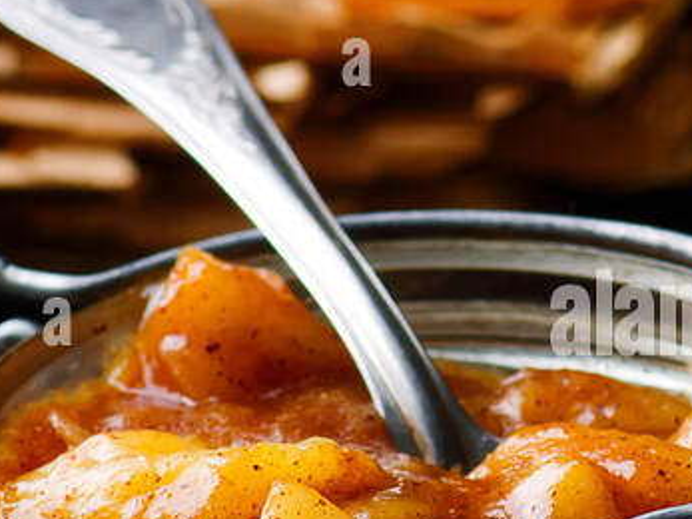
Depth to the chopped apple piece near x=228, y=334, please.
17.4 in
